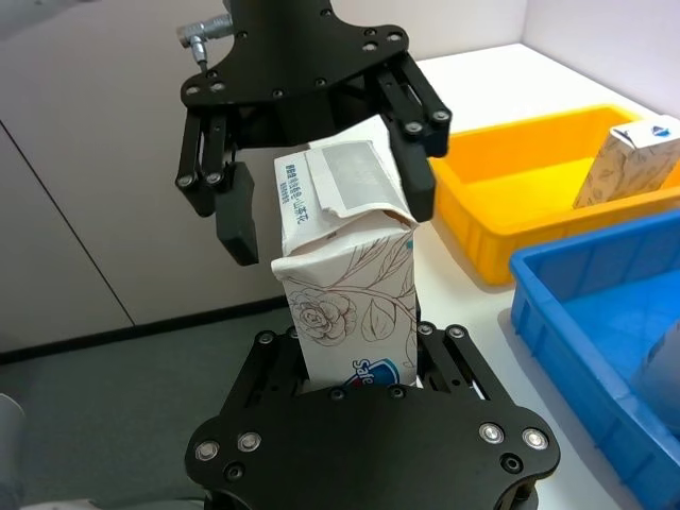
distance to the point at <36, 124> minus distance to the point at <625, 92>: 228 mm
measured distance the point at <630, 151> to the cream floral pack @ <357, 272>: 351 mm
the point at <410, 471> z distance from camera: 103 mm
the cream floral pack @ <357, 272> depth estimate: 121 mm
the point at <305, 489> range from camera: 98 mm
lens-to-point at <639, 485> distance: 253 mm
the point at <350, 345> distance from viewpoint: 135 mm
